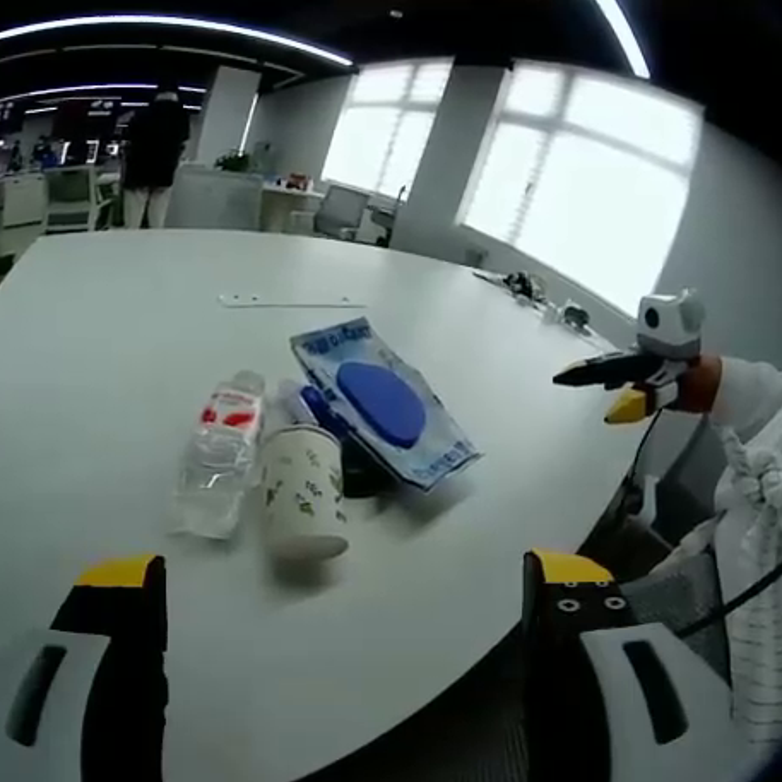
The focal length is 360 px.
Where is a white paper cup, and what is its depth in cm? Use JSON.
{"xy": [302, 456], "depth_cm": 24.4}
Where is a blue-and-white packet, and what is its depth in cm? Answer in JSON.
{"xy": [442, 450], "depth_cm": 33.3}
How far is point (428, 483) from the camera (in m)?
0.29
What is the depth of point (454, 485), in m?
0.36
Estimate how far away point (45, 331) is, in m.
0.37
